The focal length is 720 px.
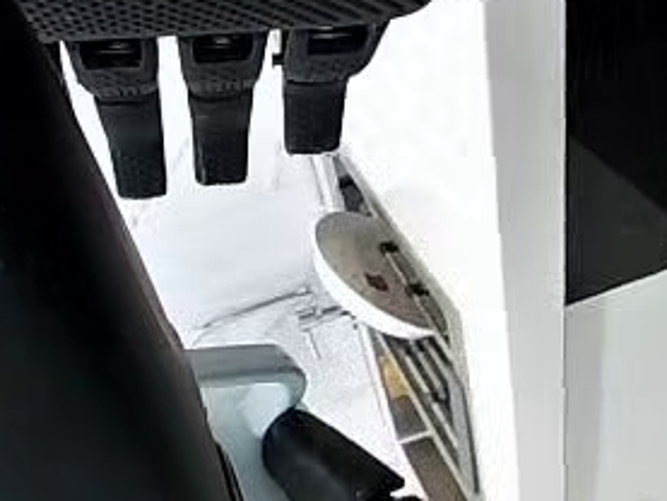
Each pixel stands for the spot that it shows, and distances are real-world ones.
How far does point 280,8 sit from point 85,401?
0.049 meters

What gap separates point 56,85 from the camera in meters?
0.059

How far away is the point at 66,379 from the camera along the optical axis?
2.37 inches

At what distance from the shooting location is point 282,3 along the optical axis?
83 millimetres

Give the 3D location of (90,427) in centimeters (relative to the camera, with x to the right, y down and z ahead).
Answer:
(-2.2, 1.6, 6.4)

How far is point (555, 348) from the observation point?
532mm

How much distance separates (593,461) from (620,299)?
0.560 ft

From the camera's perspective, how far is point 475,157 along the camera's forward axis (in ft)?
1.524

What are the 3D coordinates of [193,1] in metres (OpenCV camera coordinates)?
(-0.016, -0.028, 0.083)

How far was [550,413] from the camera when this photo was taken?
0.575 m

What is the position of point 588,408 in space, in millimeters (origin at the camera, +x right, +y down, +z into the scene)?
(180, 117, 582)

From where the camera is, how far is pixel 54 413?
0.061 meters

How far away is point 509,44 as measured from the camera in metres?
0.392

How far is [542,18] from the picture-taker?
38.4cm
